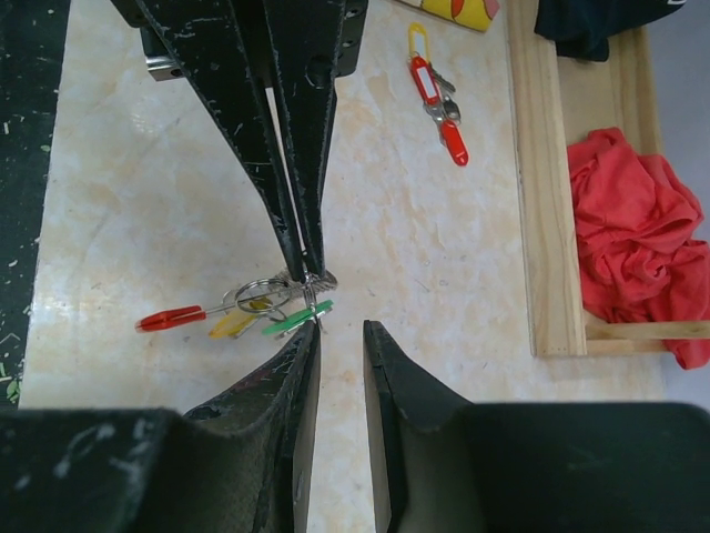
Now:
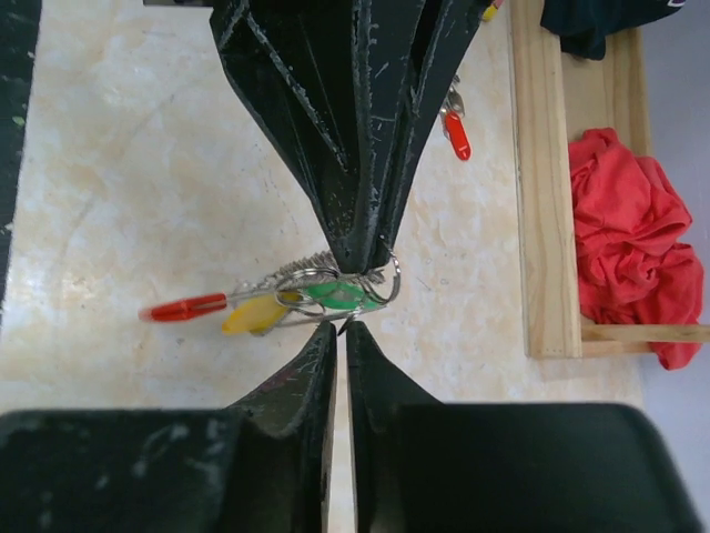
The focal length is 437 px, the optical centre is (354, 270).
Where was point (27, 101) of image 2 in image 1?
[52, 131]
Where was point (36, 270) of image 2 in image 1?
[59, 276]
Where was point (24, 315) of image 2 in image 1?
[49, 316]
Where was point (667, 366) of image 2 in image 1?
[684, 366]
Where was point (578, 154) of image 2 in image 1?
[581, 155]
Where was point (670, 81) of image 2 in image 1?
[680, 78]
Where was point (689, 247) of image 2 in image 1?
[703, 243]
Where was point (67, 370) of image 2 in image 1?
[85, 364]
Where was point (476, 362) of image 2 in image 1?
[479, 361]
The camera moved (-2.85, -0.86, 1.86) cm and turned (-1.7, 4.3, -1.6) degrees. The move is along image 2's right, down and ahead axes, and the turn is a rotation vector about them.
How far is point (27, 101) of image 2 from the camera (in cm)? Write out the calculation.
In image 1: (52, 131)
Lens distortion: small
With the camera's turn undone = (52, 131) rotated by (1.7, -4.3, 1.6) degrees = (2, 99)
Disparity in x = 2 - 27 = -25 px
Pixels from centre = 2 - 354 = -352 px
Depth = (focal length * move right - pixels from centre * move ahead) / disparity = (437 * (-2.85) - (-352) * 1.86) / (-25) = (-1245.45 - (-654.72)) / (-25) = -590.73 / (-25) = 23.6 cm
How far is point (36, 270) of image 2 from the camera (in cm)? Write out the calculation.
In image 1: (59, 276)
Lens distortion: small
With the camera's turn undone = (59, 276) rotated by (1.7, -4.3, 1.6) degrees = (9, 254)
Disparity in x = 9 - 36 = -27 px
Pixels from centre = 9 - 354 = -345 px
Depth = (focal length * move right - pixels from centre * move ahead) / disparity = (437 * (-2.85) - (-345) * 1.86) / (-27) = (-1245.45 - (-641.7)) / (-27) = -603.75 / (-27) = 22.4 cm
